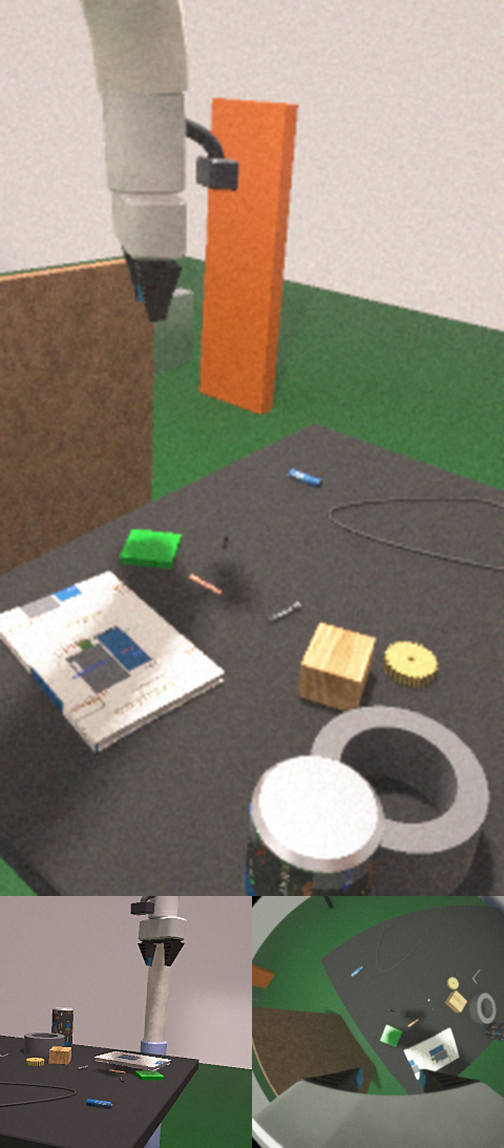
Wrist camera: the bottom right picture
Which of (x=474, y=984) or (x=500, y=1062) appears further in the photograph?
(x=500, y=1062)

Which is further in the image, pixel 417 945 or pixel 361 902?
pixel 361 902

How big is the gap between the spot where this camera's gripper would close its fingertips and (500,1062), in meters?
2.327

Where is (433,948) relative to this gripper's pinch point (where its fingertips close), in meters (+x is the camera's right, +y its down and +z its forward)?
(0.191, -0.341, 0.230)

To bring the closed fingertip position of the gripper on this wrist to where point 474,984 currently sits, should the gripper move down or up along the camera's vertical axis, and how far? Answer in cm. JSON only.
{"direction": "up", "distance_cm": 20.7}

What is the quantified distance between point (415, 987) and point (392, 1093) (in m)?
1.353

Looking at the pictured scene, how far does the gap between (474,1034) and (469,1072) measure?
1359 mm

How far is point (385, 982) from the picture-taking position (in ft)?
1.180

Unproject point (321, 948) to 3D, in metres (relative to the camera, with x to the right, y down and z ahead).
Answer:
(-0.904, -1.096, 1.329)

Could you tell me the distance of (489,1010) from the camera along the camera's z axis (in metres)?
0.285

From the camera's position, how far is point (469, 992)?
321 mm

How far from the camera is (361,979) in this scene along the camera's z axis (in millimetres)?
369

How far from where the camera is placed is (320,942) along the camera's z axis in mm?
1333

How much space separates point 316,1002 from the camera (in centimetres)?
133.5

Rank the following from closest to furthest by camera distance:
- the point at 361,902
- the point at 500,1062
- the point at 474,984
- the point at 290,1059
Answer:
the point at 474,984
the point at 290,1059
the point at 500,1062
the point at 361,902

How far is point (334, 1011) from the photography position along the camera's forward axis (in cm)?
130.1

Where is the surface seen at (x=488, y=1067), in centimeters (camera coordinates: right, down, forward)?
(166.4, 73.0, 104.8)

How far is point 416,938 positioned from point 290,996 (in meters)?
1.875

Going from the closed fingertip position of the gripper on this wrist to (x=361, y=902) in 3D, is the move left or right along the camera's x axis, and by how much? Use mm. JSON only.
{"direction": "left", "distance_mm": 426}

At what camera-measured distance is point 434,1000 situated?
0.341 m

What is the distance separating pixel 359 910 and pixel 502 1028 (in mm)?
2321

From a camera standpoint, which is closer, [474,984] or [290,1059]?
[474,984]

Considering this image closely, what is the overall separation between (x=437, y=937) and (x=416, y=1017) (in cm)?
35.8

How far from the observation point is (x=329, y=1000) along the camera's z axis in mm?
1310

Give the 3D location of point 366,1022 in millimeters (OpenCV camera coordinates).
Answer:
(-38, 3, 370)

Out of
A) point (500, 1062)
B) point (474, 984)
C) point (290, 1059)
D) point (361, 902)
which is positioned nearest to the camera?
point (474, 984)

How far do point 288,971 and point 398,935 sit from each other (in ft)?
6.714
